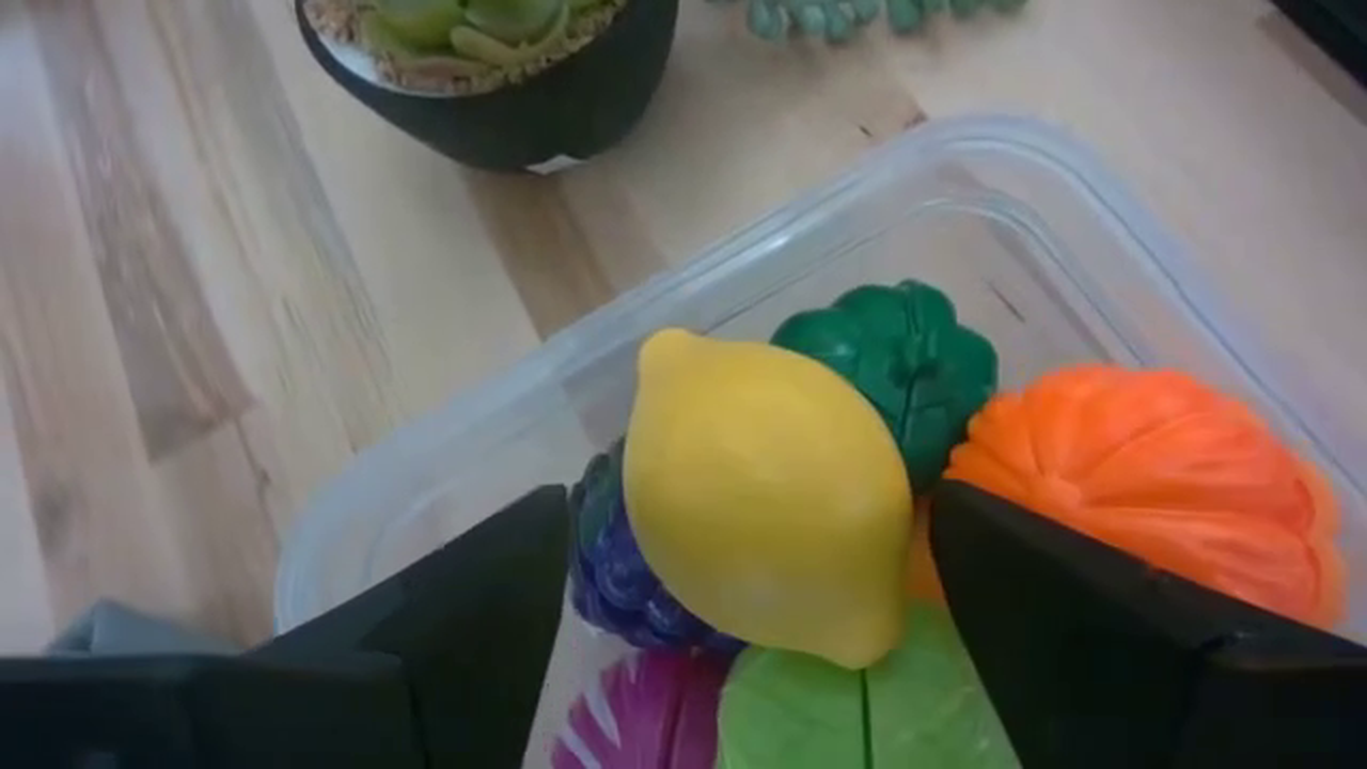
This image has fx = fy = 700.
**Question:** in the photo, does the spiky potted plant located at (x=515, y=82) have to go down or up to get to the yellow lemon located at (x=765, y=483)?
**Answer:** down

**Question:** How does the spiky potted plant located at (x=515, y=82) compare with the yellow lemon located at (x=765, y=483) in distance from the camera? Answer farther or closer.
**Answer:** farther

**Question:** If the robot picked up the spiky potted plant located at (x=515, y=82), would it need to carry it left or right to reach the yellow lemon located at (x=765, y=483)?
**Answer:** right

**Question:** Is the yellow lemon located at (x=765, y=483) too wide to fit in a gripper that opens to 20 mm? True or false?
**Answer:** true

